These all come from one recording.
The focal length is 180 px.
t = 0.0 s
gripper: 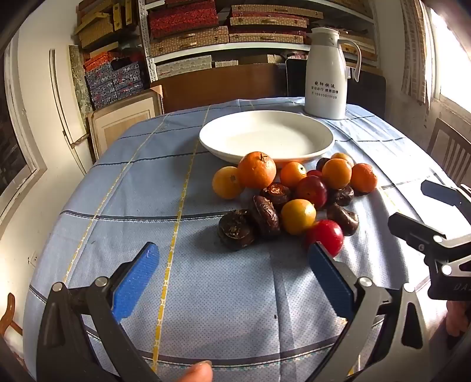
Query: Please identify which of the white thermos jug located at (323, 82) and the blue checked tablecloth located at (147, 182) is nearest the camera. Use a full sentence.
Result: Comparing the white thermos jug located at (323, 82) with the blue checked tablecloth located at (147, 182), the nearer to the camera is the blue checked tablecloth.
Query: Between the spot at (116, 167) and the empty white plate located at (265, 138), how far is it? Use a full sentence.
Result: Taking depth into account, the empty white plate located at (265, 138) and the spot at (116, 167) are 33.4 cm apart.
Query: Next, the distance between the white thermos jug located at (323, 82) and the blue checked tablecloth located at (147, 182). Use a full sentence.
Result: From the white thermos jug located at (323, 82) to the blue checked tablecloth located at (147, 182) it is 51.6 cm.
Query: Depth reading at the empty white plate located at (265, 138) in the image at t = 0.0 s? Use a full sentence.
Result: Along the camera's viewing axis, the empty white plate located at (265, 138) in the image at t = 0.0 s is 34.9 cm out.
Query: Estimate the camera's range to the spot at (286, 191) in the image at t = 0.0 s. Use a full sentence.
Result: Along the camera's viewing axis, the spot at (286, 191) in the image at t = 0.0 s is 20.8 cm out.
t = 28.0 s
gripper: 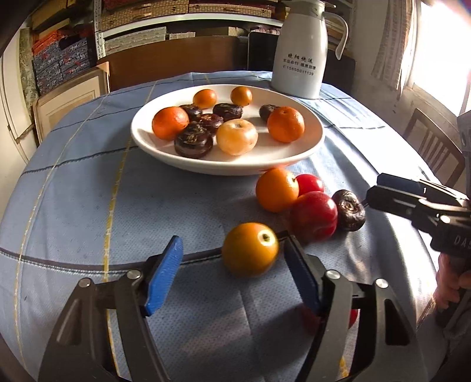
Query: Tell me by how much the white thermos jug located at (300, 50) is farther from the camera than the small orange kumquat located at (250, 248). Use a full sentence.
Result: The difference in camera distance, the white thermos jug located at (300, 50) minus the small orange kumquat located at (250, 248), is 20.4 cm.
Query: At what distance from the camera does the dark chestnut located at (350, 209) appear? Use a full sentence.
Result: Looking through the camera, the dark chestnut located at (350, 209) is about 13.9 cm away.
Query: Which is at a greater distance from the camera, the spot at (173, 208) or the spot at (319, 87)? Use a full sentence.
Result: Comparing the spot at (319, 87) and the spot at (173, 208), the more distant object is the spot at (319, 87).
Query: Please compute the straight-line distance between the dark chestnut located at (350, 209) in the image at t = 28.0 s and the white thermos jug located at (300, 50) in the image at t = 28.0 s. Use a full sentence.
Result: The dark chestnut located at (350, 209) in the image at t = 28.0 s and the white thermos jug located at (300, 50) in the image at t = 28.0 s are 39.5 cm apart.
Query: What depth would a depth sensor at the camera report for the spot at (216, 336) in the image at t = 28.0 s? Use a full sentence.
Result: The spot at (216, 336) in the image at t = 28.0 s is at a depth of 9.0 cm.
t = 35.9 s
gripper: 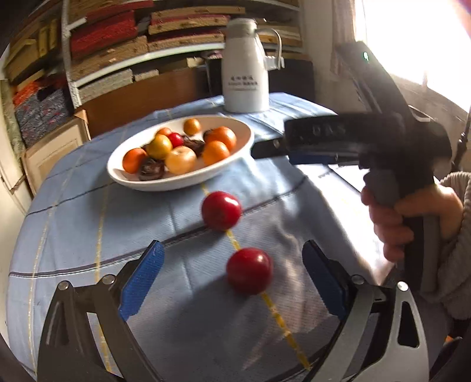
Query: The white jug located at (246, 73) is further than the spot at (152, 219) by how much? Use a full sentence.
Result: The distance from the camera to the white jug located at (246, 73) exceeds that to the spot at (152, 219) by 20.9 cm.
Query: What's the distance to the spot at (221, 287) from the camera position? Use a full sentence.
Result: Measured from the camera, the spot at (221, 287) is 14.0 cm away.
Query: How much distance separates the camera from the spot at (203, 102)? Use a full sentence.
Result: The depth at the spot at (203, 102) is 61.2 cm.
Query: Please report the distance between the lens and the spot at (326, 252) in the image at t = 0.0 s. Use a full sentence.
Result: The spot at (326, 252) in the image at t = 0.0 s is at a depth of 9.0 cm.
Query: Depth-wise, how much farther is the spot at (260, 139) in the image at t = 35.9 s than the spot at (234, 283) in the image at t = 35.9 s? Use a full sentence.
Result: From the viewpoint, the spot at (260, 139) in the image at t = 35.9 s is farther than the spot at (234, 283) in the image at t = 35.9 s by approximately 22.1 cm.
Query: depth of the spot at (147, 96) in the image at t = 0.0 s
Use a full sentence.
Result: From the lens, the spot at (147, 96) in the image at t = 0.0 s is about 99.9 cm away.
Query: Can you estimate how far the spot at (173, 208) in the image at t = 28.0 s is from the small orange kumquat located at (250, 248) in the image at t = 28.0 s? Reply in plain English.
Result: Straight-line distance, the small orange kumquat located at (250, 248) in the image at t = 28.0 s to the spot at (173, 208) in the image at t = 28.0 s: 8.6 cm.
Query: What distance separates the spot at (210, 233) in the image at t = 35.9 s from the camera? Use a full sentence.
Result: The distance between the lens and the spot at (210, 233) in the image at t = 35.9 s is 18.6 cm.
